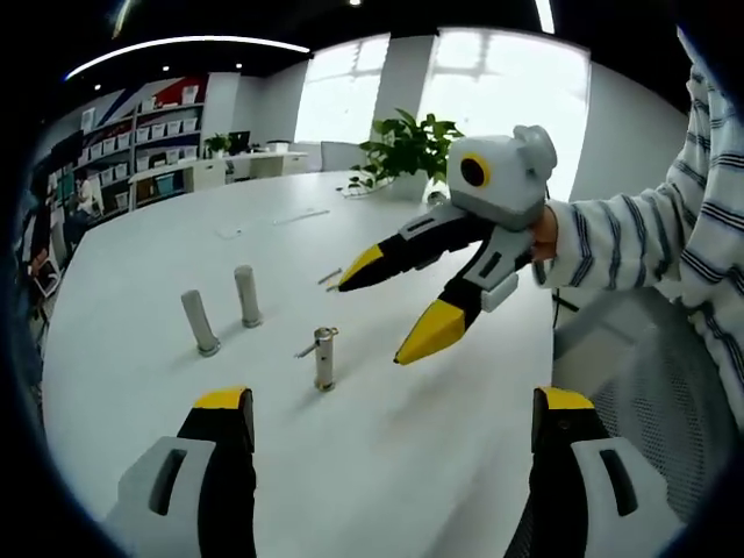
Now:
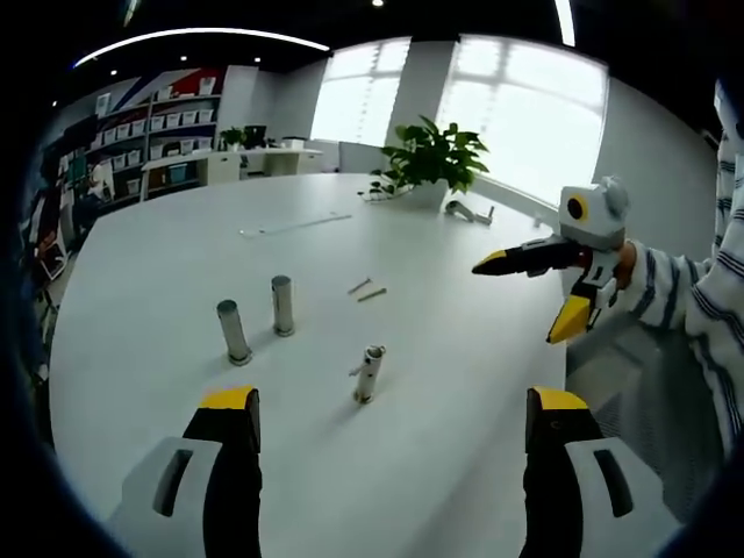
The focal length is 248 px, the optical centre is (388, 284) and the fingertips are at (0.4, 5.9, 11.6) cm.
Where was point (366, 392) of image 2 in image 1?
[326, 379]
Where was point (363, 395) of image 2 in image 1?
[324, 383]
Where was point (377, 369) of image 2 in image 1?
[330, 351]
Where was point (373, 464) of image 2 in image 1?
[335, 452]
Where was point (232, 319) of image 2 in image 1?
[197, 311]
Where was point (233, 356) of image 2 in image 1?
[201, 347]
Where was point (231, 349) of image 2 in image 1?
[199, 341]
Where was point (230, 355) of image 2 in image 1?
[199, 346]
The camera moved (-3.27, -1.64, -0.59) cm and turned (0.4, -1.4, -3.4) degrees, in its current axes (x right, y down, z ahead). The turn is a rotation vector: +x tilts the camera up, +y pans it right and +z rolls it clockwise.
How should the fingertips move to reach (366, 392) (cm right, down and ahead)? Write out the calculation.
Match in image 1: (326, 379)
Lens distortion: too large to triangulate
Depth ≈ 19.5 cm
Right of the camera ≈ -1.9 cm
Down from the camera ≈ 9.1 cm
Offset = (right, down, depth) - fingertips = (-1.9, 9.1, 19.5) - (0.4, 5.9, 11.6) = (-2.3, 3.2, 7.9) cm
Between the fingers? no
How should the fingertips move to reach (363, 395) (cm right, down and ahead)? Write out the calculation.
Match in image 1: (324, 383)
Lens distortion: too large to triangulate
Depth ≈ 19.8 cm
Right of the camera ≈ -2.2 cm
Down from the camera ≈ 9.6 cm
Offset = (right, down, depth) - fingertips = (-2.2, 9.6, 19.8) - (0.4, 5.9, 11.6) = (-2.6, 3.7, 8.2) cm
Between the fingers? no
